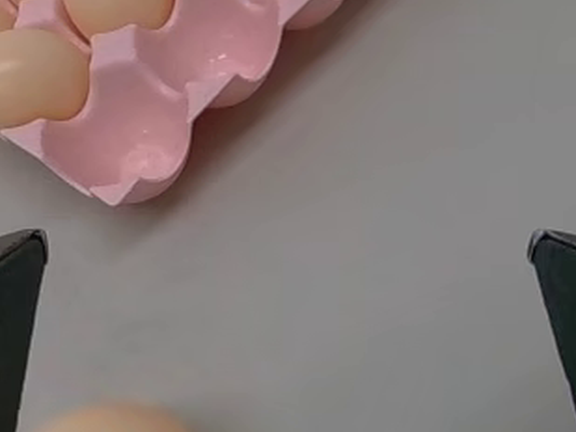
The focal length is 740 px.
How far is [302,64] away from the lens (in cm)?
26.4

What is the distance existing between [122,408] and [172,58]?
0.432ft

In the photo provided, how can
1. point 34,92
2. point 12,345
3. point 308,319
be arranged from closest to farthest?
point 12,345, point 308,319, point 34,92

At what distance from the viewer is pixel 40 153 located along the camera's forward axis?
0.225 m

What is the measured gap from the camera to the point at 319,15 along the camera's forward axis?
26.0 centimetres

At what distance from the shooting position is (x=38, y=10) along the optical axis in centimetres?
26.2

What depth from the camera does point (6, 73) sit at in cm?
23.4

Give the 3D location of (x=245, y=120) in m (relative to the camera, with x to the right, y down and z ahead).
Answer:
(-0.015, -0.033, 0.252)

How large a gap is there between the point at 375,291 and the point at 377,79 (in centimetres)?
8.5

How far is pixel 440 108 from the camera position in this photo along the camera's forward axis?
0.237m

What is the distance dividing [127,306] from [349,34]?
0.128 metres

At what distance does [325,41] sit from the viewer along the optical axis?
26.9 cm

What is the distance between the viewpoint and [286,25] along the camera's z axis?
0.243 meters

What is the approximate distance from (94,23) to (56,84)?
0.100 feet

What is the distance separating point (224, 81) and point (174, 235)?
50 mm

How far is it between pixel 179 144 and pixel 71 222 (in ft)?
0.152

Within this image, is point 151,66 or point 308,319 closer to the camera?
point 308,319

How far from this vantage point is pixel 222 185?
235mm

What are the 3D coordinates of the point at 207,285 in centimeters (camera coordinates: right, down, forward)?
(-2.3, 2.0, 21.1)

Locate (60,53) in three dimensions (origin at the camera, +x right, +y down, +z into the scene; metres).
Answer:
(-0.076, -0.055, 0.241)

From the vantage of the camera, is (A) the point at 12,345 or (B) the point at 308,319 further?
(B) the point at 308,319

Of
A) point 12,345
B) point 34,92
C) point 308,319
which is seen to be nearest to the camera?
point 12,345
